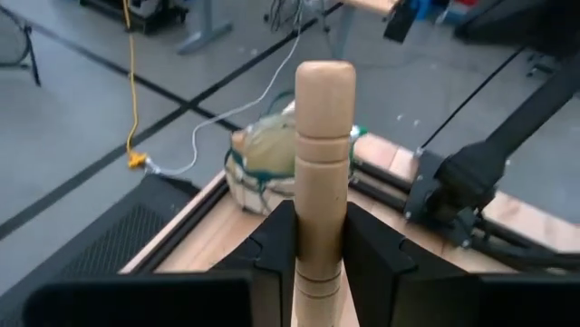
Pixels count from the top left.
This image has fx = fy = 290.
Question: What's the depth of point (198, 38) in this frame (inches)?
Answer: Roughly 99.9 inches.

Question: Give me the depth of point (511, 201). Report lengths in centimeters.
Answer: It's roughly 62.7 centimeters from the lens.

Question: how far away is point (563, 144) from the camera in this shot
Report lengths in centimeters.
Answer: About 230.7 centimeters from the camera.

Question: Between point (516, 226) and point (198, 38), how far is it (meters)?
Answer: About 2.636 meters.

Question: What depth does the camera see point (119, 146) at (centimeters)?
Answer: Its depth is about 167.4 centimeters.

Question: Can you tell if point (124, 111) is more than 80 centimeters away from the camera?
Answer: Yes

